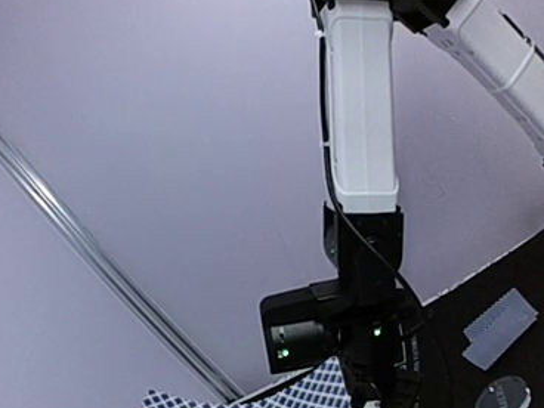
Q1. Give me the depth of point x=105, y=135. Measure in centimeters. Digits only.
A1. 85.1

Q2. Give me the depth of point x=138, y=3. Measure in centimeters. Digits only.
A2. 75.3

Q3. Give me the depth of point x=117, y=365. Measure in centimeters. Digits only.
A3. 84.0

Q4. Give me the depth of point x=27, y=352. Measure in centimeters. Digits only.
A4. 71.9

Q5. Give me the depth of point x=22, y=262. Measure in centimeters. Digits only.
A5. 81.8

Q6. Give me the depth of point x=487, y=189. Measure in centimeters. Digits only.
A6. 72.6

